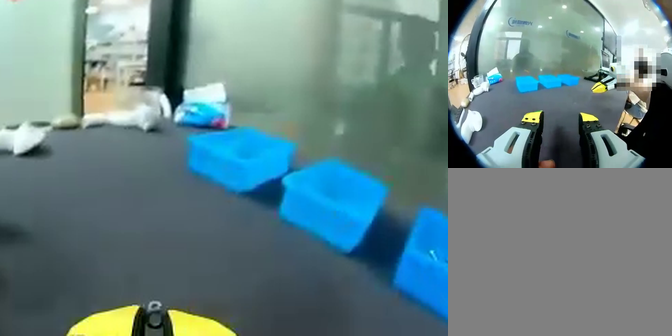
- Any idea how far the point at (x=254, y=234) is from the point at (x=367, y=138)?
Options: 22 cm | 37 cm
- 37 cm
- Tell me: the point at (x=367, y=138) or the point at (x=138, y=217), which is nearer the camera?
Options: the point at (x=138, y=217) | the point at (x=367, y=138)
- the point at (x=138, y=217)
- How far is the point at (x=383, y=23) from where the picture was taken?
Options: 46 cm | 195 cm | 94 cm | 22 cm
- 46 cm
